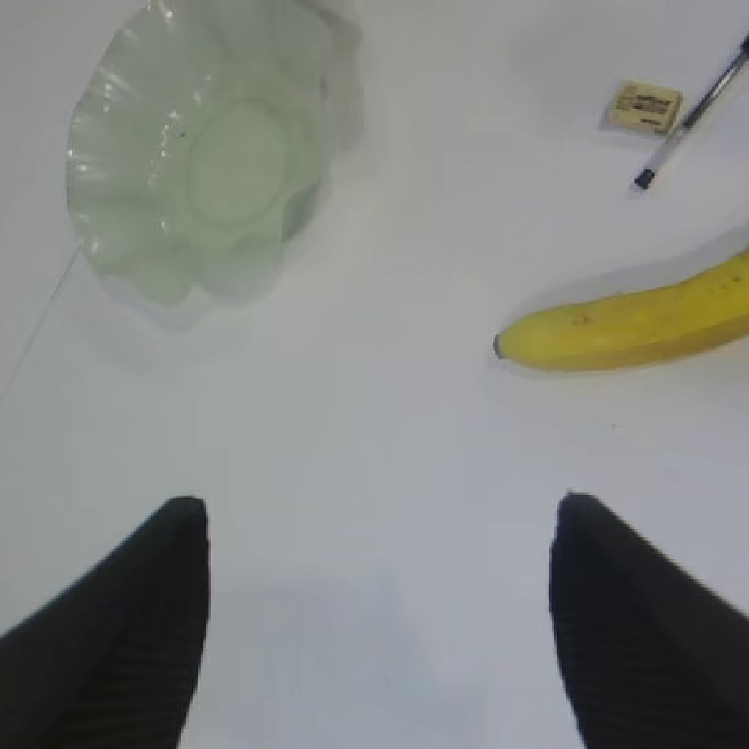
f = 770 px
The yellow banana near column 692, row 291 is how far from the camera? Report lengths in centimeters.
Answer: 36.0 cm
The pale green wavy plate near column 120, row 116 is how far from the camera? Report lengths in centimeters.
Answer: 54.5 cm
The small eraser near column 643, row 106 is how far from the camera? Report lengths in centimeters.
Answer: 40.9 cm
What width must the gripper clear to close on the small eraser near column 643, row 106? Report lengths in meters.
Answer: 0.034 m
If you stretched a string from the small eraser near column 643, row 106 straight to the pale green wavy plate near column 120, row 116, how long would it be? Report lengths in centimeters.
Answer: 34.9 cm
